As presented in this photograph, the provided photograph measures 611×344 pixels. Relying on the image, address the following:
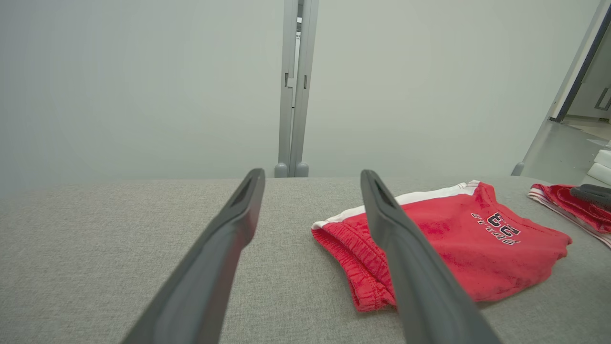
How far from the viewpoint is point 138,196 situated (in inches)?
12.60

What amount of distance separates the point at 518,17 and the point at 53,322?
3.626 ft

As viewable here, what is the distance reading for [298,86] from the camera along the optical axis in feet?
2.07

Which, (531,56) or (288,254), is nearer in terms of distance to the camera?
(288,254)

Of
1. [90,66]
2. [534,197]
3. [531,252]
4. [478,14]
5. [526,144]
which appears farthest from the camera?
[526,144]

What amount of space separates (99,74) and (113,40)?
88 mm

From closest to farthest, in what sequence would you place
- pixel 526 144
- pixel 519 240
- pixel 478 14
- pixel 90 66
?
pixel 519 240 < pixel 90 66 < pixel 478 14 < pixel 526 144

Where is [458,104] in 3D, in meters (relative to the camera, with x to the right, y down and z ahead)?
(0.499, -0.194, 0.749)

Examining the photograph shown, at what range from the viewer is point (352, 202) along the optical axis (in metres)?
0.34

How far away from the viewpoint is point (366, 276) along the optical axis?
19.4cm

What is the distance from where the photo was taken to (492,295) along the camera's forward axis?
0.639 feet

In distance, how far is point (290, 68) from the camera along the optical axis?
60.6cm

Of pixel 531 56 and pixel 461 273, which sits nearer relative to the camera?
pixel 461 273

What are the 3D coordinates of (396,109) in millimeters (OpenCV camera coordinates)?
(283, -169, 715)

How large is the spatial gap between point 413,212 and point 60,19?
76.6 centimetres

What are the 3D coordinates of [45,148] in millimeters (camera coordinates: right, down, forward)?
(-671, -40, 569)

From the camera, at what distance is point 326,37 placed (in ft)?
1.92

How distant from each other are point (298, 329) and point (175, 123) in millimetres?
595

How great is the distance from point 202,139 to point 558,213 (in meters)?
0.78

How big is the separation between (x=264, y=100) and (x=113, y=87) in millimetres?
358

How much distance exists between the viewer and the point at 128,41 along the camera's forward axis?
50.7 centimetres

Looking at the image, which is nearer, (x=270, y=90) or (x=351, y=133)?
(x=270, y=90)

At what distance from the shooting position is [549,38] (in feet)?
2.29
